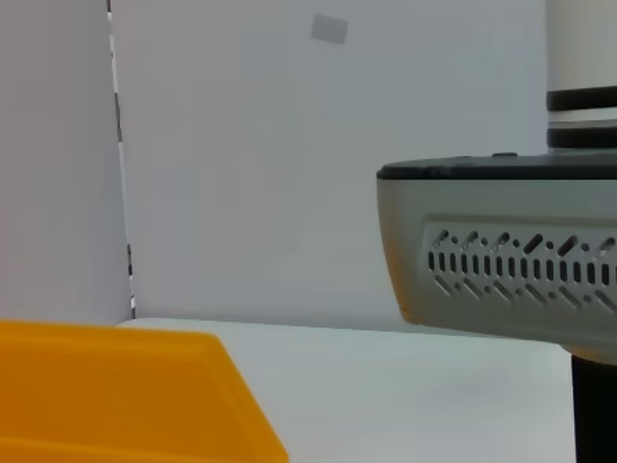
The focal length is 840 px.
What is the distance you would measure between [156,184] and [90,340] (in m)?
0.38

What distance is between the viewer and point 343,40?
70.7 centimetres

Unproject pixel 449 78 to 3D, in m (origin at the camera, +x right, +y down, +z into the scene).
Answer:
(0.116, -0.126, 0.692)

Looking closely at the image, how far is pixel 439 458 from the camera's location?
0.52 meters

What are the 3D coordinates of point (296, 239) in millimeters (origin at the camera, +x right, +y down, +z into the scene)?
(-11, 8, 758)

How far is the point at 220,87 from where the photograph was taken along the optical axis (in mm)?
742

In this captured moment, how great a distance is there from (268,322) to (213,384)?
388 millimetres

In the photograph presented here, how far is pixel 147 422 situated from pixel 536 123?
42.3 cm

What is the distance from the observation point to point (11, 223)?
620 millimetres

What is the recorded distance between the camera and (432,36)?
0.69 m

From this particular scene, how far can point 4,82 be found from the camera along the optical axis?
60.8 centimetres

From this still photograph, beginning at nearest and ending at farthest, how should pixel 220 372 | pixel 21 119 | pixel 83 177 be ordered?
pixel 220 372 < pixel 21 119 < pixel 83 177

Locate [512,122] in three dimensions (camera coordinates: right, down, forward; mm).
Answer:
(167, -89, 688)

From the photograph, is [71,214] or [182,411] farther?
[71,214]

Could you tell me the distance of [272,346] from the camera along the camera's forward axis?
0.71 metres

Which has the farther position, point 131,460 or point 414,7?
point 414,7

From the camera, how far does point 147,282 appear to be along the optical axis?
0.81m

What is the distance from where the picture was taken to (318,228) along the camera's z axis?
0.75m

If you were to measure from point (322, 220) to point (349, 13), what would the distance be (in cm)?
17.9

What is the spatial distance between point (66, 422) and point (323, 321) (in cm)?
37.5

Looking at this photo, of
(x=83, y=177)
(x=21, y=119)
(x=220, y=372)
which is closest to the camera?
(x=220, y=372)

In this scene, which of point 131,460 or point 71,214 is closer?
point 131,460
